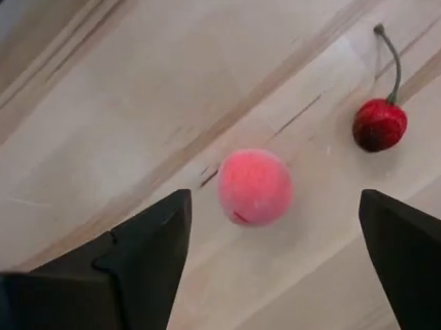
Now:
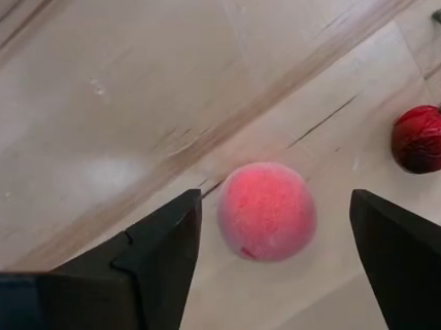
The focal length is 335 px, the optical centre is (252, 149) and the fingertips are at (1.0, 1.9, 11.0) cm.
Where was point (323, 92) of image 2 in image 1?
[295, 92]
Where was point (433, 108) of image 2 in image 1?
[382, 100]
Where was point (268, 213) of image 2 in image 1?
[256, 191]
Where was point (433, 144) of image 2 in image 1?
[381, 126]
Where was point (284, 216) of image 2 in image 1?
[268, 193]
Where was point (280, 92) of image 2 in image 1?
[261, 94]
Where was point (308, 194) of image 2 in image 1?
[287, 175]
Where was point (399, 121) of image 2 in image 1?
[357, 112]
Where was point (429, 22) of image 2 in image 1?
[372, 34]
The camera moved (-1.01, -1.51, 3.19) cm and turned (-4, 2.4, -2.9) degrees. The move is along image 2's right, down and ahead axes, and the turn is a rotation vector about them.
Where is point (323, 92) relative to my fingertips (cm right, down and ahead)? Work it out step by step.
In image 1: (295, 92)
Lens distortion: small
With the camera's turn undone = (295, 92) rotated by (4, -2.4, 2.9) degrees = (285, 70)
Parallax in x = 285 - 323 = -38 px
Pixels from centre = 285 - 252 = 33 px
Depth = (focal length * move right - pixels from centre * move ahead) / parallax = (335 * (-1.01) - 33 * 3.19) / (-38) = (-338.35 - 105.27) / (-38) = -443.62 / (-38) = 11.7 cm
Right of the camera = (x - centre x) * depth / focal length = (323 - 252) * 11.7 / 335 = 2.5 cm
Down from the camera = (y - centre y) * depth / focal length = (92 - 149) * 11.7 / 335 = -2.0 cm
From the fingertips = (right, down, depth) - fingertips = (2.5, -2.0, 11.7) - (1.0, 1.9, 11.0) = (1.5, -3.9, 0.7) cm
Between the fingers? no
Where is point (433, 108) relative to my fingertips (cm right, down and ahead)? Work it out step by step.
In image 1: (382, 100)
Lens distortion: small
With the camera's turn undone = (382, 100) rotated by (4, -2.4, 2.9) degrees = (370, 83)
Parallax in x = 370 - 433 = -63 px
Pixels from centre = 370 - 252 = 118 px
Depth = (focal length * move right - pixels from centre * move ahead) / parallax = (335 * (-1.01) - 118 * 3.19) / (-63) = (-338.35 - 376.42) / (-63) = -714.77 / (-63) = 11.3 cm
Right of the camera = (x - centre x) * depth / focal length = (433 - 252) * 11.3 / 335 = 6.1 cm
Down from the camera = (y - centre y) * depth / focal length = (108 - 149) * 11.3 / 335 = -1.4 cm
From the fingertips = (right, down, depth) - fingertips = (6.1, -1.4, 11.3) - (1.0, 1.9, 11.0) = (5.1, -3.3, 0.3) cm
Between the fingers? no
